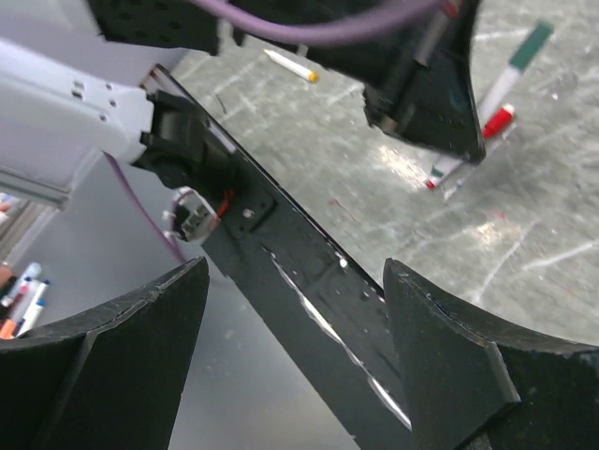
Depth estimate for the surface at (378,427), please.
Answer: 34.2 cm
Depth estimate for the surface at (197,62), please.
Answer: 61.1 cm
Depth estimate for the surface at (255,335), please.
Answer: 42.3 cm
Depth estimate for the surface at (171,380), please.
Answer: 11.1 cm
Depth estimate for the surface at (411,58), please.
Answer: 22.2 cm
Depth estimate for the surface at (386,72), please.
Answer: 23.5 cm
